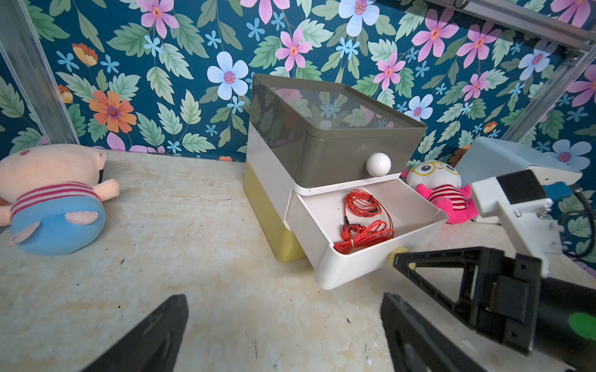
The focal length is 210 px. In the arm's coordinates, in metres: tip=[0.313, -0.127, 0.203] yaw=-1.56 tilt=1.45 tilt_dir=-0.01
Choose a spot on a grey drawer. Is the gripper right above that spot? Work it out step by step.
Grey drawer: pixel (339, 161)
Spot straight below the gripper: below the picture
Gap right in the picture ≈ 0.061 m
Gap up in the picture ≈ 0.166 m
Picture right, in the arm's axes = (cos(yaw), sin(yaw)) = (cos(-1.56), sin(-1.56)) = (0.011, -1.000)
Picture up, in the arm's axes = (-sin(yaw), cos(yaw)) = (1.000, 0.011)
Move = gap right · picture right + gap up · picture up = 0.061 · (0.011, -1.000) + 0.166 · (1.000, 0.011) = (0.167, -0.059) m
Target = tip + move = (0.313, -0.127) + (0.167, -0.059) = (0.480, -0.186) m
Distance to move = √(0.167² + (-0.059)²) = 0.177 m
Lined up (within 0.02 m)? 0.177 ≥ 0.02, so no
